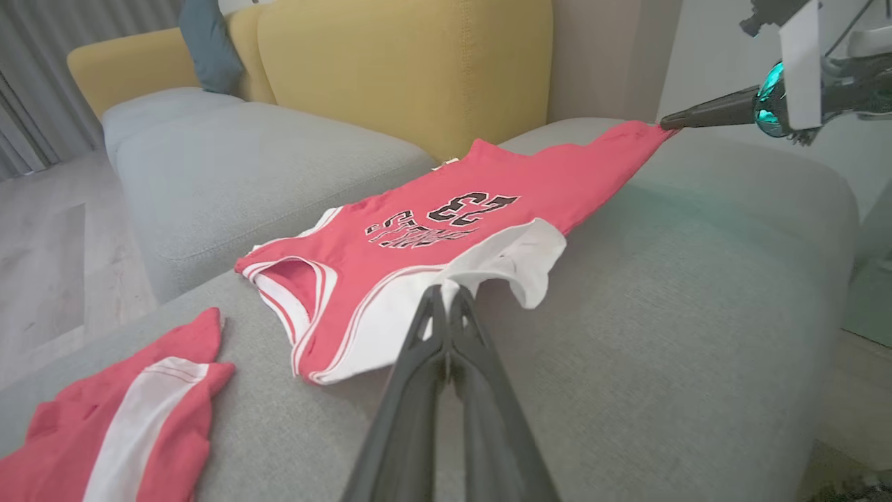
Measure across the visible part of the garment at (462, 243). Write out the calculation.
True size ≈ 37.3 cm
Edges: (285, 326), (651, 155)
Size in pixels = √((651 − 285)² + (326 − 155)²) = 404 px
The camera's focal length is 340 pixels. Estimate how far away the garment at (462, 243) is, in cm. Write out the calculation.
Depth = focal length × true size / size in pixels = 340 × 37.3 / 404 = 31.4 cm
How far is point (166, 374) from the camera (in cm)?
23.0
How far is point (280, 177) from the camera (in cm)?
62.0
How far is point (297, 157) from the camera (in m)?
0.680
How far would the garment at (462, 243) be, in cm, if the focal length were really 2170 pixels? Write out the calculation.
Depth = focal length × true size / size in pixels = 2170 × 37.3 / 404 = 200.3 cm
